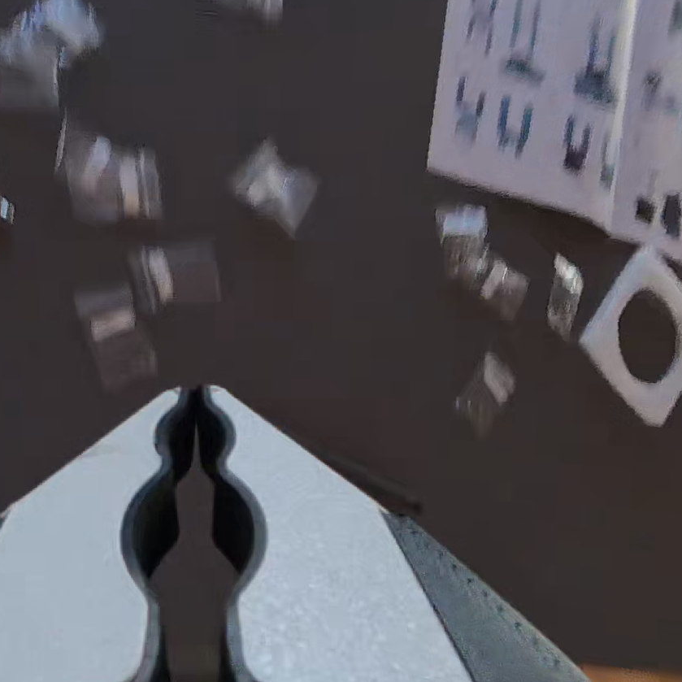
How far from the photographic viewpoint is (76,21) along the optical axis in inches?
17.36

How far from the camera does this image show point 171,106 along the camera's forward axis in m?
0.47

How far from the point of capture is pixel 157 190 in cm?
45.3

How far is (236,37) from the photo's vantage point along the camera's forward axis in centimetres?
50.7

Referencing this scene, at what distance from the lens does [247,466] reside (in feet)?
0.34

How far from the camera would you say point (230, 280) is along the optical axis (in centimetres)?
47.3

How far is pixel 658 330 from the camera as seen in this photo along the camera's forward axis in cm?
70.6

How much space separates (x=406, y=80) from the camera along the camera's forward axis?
23.01 inches
